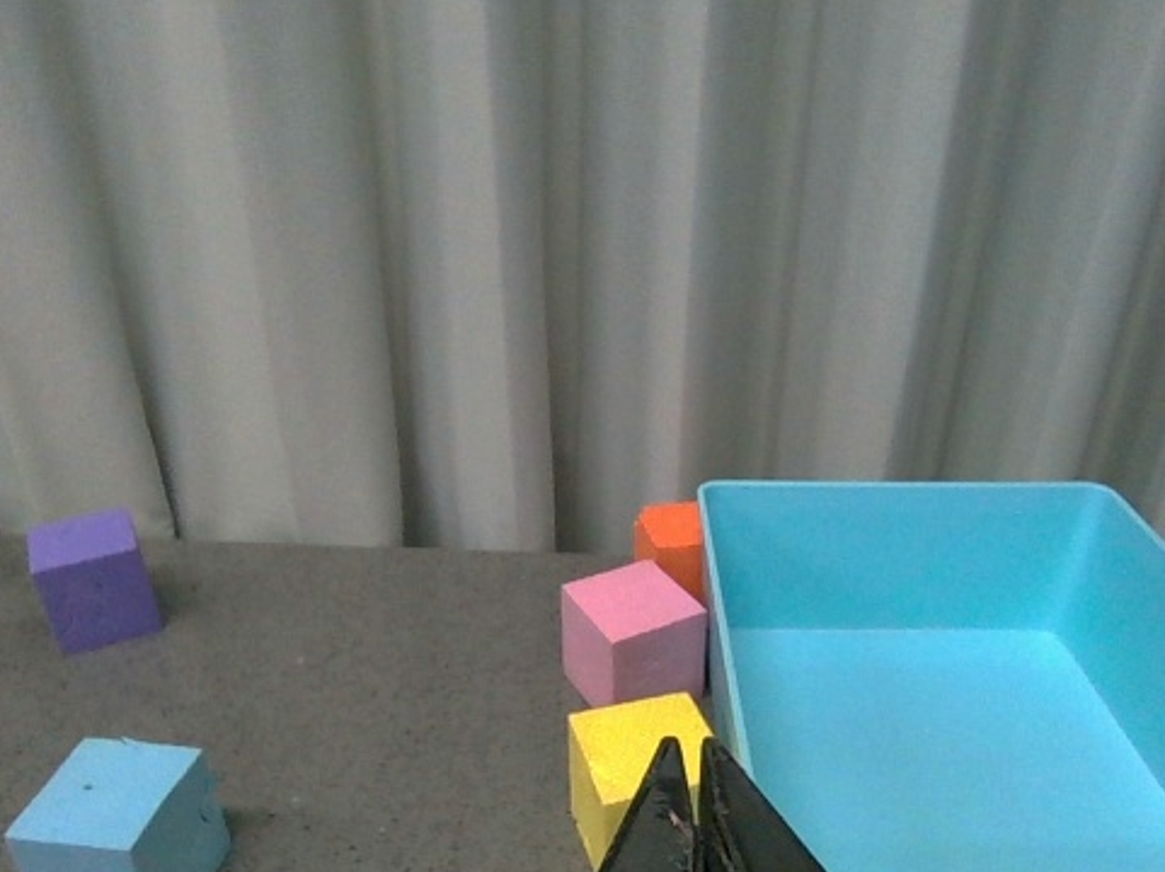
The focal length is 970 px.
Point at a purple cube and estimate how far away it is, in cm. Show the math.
Position in the image: (85, 558)
Edges: (73, 518), (110, 643)
Size in the image = √((110 − 73)² + (643 − 518)²) = 130 px
Real size ≈ 8.0 cm
Distance from the camera = focal length × real size / size in the image = 970 × 8.0 / 130 = 59.7 cm
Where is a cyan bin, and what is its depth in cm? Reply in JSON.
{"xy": [1071, 788], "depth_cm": 47.9}
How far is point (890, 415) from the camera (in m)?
0.63
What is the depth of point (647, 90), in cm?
56.5
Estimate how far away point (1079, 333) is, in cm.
59.8
